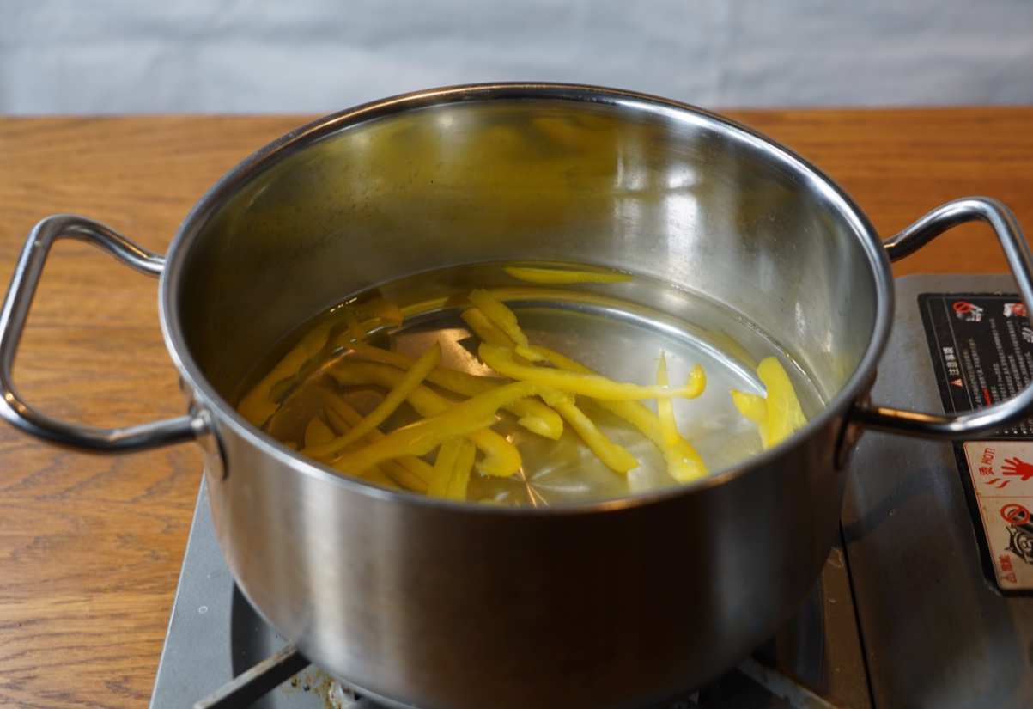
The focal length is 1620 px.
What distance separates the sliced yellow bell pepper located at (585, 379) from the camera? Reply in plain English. Roughly 21.5 inches from the viewpoint.
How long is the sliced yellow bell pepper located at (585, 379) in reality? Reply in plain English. 2.9 inches.
